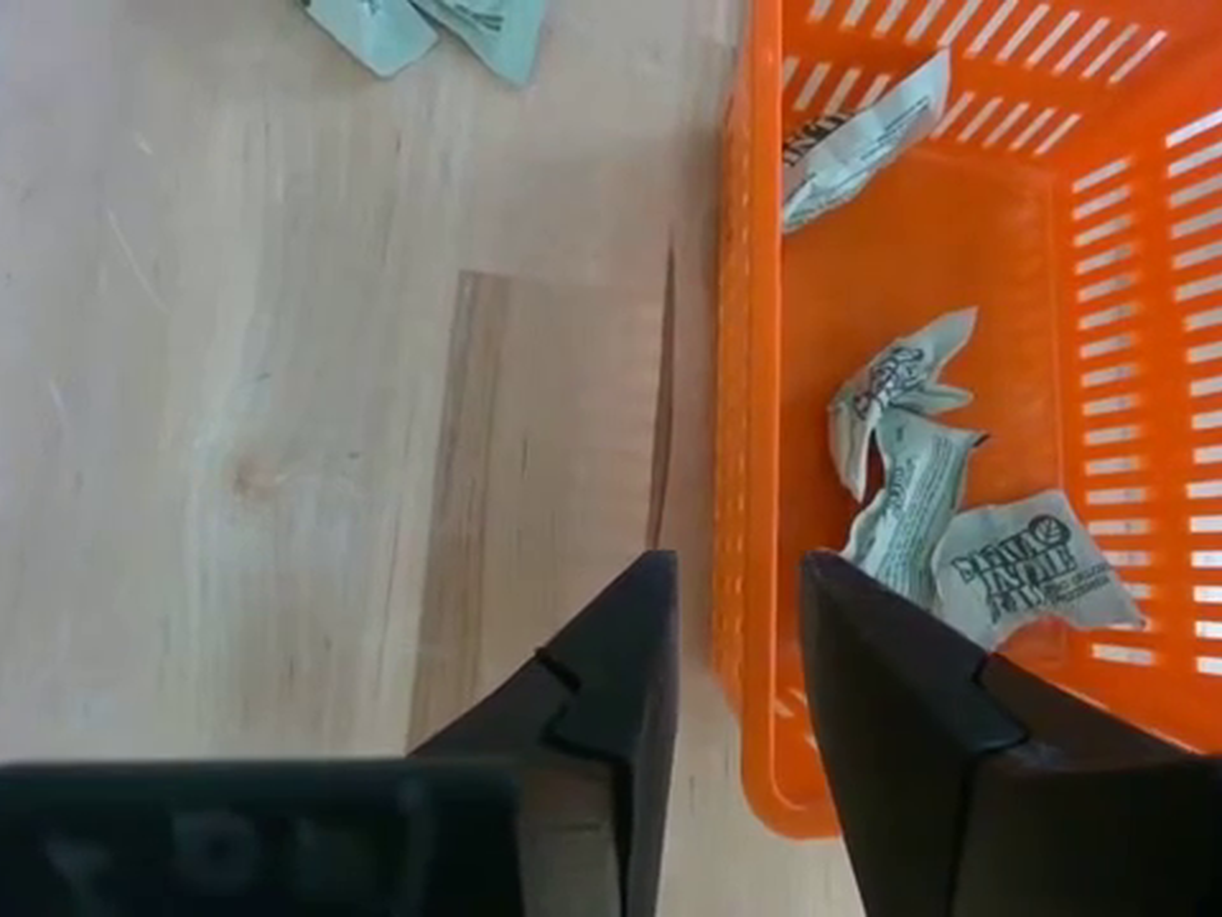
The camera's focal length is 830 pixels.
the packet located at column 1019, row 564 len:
0.037 m
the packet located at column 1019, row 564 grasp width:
0.025 m
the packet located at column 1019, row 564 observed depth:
0.175 m
